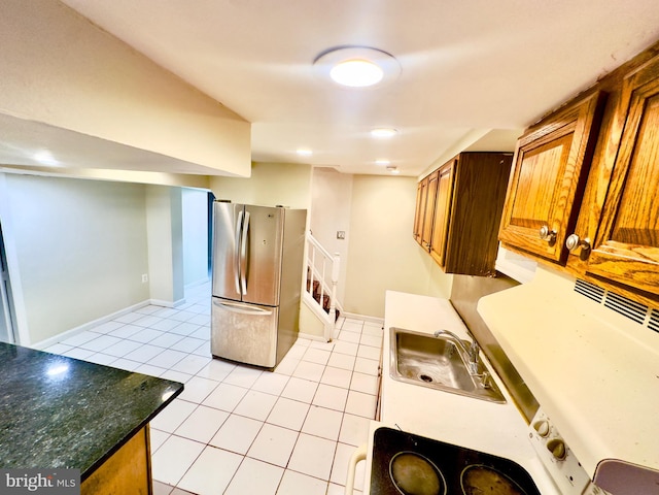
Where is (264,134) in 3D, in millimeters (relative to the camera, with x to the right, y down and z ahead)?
(-449, -774, 1752)

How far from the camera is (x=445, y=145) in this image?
1.83 meters

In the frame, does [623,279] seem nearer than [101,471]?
Yes

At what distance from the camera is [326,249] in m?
4.05

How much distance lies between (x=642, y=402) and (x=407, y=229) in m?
3.31

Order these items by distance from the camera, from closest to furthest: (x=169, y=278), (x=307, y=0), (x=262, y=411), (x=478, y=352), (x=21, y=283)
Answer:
(x=307, y=0), (x=478, y=352), (x=262, y=411), (x=21, y=283), (x=169, y=278)

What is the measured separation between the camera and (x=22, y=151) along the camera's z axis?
3.37 ft

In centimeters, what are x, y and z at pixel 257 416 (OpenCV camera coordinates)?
(-59, 138, 210)

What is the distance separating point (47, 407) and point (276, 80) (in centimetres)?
147

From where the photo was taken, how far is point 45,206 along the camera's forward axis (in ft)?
8.73

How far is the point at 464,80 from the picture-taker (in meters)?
0.78

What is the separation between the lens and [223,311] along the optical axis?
267 centimetres

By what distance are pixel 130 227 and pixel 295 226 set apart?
2565mm

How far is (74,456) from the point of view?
2.61ft

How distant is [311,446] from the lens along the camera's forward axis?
187 cm

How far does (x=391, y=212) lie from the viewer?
3.73 meters

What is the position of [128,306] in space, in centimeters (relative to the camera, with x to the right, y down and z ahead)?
(-293, 86, 372)

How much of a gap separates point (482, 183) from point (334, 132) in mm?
970

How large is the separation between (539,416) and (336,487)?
4.22 ft

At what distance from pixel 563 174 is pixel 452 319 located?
177 cm

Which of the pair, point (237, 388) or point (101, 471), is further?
point (237, 388)

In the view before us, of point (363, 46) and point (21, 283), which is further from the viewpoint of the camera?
point (21, 283)

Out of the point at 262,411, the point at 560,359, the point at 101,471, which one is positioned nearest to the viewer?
the point at 560,359
